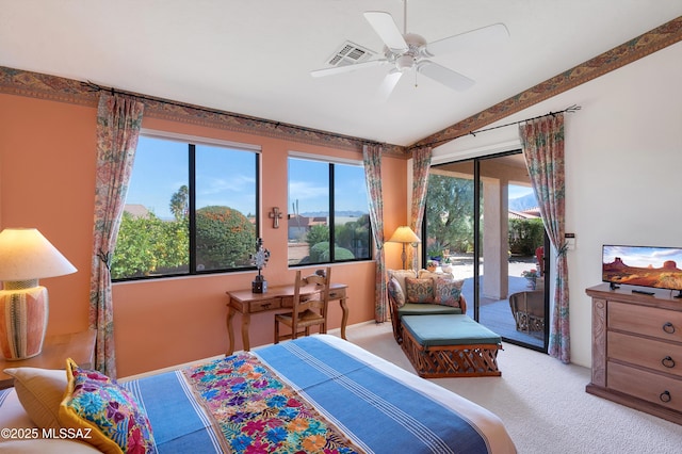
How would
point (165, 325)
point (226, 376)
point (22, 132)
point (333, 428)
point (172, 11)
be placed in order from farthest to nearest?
1. point (165, 325)
2. point (22, 132)
3. point (172, 11)
4. point (226, 376)
5. point (333, 428)

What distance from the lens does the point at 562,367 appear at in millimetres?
3344

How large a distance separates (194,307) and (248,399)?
2.15m

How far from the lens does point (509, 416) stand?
98.2 inches

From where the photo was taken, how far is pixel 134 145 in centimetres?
297

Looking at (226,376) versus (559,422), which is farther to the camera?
(559,422)

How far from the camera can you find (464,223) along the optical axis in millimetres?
4680

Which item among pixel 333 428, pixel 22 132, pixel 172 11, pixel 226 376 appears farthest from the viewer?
pixel 22 132

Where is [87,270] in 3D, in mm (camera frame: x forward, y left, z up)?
(2867, 2249, -383)

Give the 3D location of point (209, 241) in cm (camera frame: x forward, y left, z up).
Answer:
(358, 146, -16)

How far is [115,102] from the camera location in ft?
9.49

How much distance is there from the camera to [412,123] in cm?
441

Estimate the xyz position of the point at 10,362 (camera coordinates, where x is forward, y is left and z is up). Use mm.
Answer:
(1938, 1987, -816)

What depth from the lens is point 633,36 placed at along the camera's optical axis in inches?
119

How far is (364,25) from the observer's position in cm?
245

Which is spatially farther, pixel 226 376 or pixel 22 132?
pixel 22 132

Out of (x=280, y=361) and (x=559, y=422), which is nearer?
(x=280, y=361)

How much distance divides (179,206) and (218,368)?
6.86ft

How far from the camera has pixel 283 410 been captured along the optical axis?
4.75 ft

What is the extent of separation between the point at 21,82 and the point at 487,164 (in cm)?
493

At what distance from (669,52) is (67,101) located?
5320 millimetres

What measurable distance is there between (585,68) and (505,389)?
10.9 feet

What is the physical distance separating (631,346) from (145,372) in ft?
14.2
